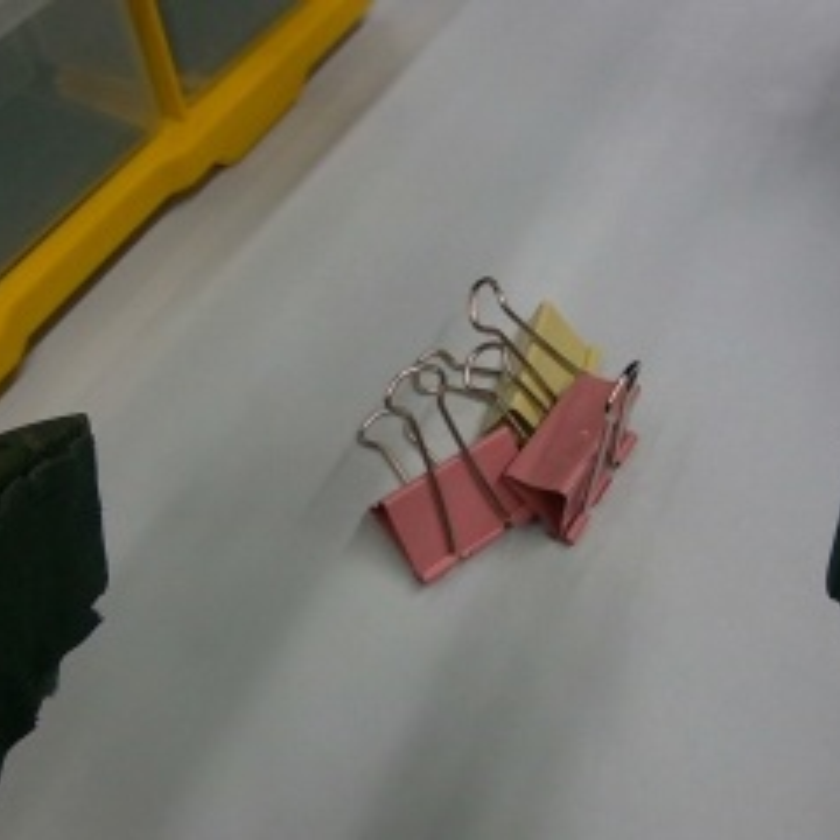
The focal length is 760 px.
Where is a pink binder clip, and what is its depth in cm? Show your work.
Pixel: (582, 442)
Opposite edges: (538, 513), (618, 378)
Apparent size = √((618 - 538)² + (513 - 378)²) = 157 px
Real size ≈ 4.5 cm
Depth = focal length × real size / apparent size = 760 × 4.5 / 157 = 21.8 cm
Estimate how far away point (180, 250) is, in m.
0.28
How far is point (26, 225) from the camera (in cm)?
23.9
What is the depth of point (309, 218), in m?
0.28
